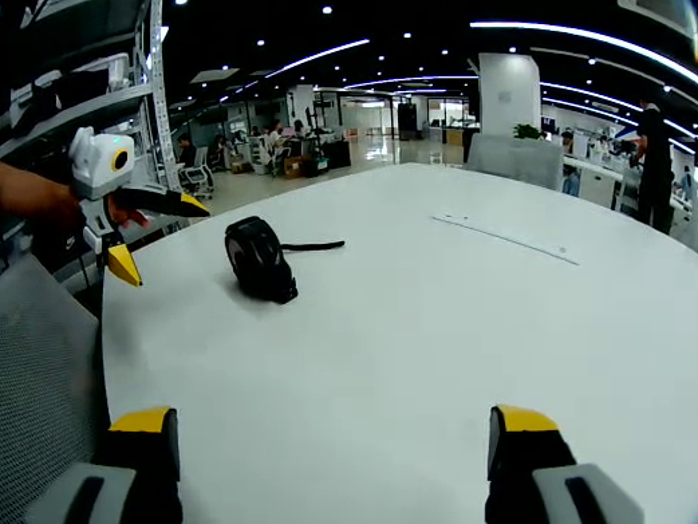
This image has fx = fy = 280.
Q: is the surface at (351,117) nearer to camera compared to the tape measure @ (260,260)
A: No.
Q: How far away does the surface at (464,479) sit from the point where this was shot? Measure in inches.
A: Approximately 5.1 inches.
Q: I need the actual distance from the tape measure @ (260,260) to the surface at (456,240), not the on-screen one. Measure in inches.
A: Approximately 11.9 inches.
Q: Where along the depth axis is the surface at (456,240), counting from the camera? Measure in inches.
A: Approximately 17.1 inches.
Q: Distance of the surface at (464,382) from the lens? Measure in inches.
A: Approximately 7.9 inches.
